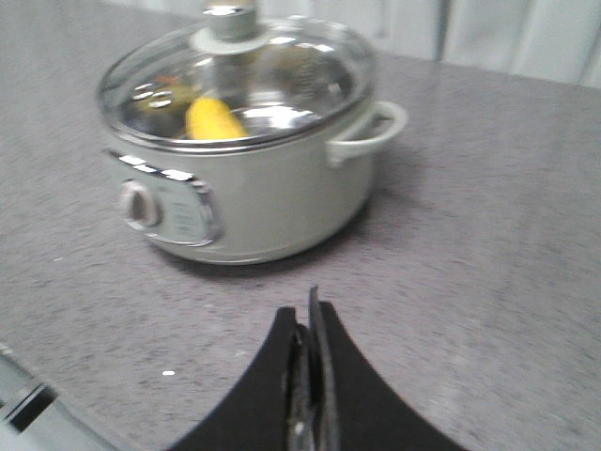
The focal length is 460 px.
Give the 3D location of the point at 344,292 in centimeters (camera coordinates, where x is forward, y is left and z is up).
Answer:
(39.4, -4.0, -6.6)

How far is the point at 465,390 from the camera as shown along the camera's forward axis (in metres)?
0.323

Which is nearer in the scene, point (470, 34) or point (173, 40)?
point (173, 40)

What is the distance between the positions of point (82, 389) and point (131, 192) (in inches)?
5.89

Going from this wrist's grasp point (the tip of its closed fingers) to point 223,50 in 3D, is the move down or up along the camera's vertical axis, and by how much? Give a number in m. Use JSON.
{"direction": "up", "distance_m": 0.163}

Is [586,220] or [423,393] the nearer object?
[423,393]

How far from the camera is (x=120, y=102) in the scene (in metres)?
0.407

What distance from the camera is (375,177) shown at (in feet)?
1.675

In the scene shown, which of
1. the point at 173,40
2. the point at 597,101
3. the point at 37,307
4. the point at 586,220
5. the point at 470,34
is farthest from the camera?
the point at 470,34

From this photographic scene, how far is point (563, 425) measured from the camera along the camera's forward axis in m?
0.301

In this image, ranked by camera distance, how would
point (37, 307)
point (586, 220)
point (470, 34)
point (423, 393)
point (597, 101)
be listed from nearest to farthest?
point (423, 393) → point (37, 307) → point (586, 220) → point (597, 101) → point (470, 34)

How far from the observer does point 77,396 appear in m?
0.339

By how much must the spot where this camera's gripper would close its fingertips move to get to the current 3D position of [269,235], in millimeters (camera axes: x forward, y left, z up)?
(259, 26, 15)

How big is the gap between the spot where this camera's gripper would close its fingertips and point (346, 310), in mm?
270

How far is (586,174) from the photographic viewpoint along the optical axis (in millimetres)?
491

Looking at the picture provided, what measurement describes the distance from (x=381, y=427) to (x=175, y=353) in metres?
0.324

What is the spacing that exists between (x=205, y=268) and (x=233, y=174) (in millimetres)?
127

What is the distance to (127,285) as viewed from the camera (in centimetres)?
41.7

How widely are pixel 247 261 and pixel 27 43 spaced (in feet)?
2.536

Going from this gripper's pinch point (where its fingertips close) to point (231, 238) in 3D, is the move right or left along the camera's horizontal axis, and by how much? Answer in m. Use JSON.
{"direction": "left", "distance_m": 0.056}

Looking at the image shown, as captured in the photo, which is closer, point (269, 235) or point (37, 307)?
point (269, 235)

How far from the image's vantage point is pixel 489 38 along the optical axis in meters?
0.657

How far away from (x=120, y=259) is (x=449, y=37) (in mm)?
547

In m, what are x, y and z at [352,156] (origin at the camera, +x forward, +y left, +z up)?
(0.348, -0.042, 0.044)

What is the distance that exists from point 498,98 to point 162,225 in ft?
1.567

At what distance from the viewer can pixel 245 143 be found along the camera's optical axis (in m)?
0.324

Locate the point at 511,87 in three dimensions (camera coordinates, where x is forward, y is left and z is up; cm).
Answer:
(63.7, -29.2, 17.3)
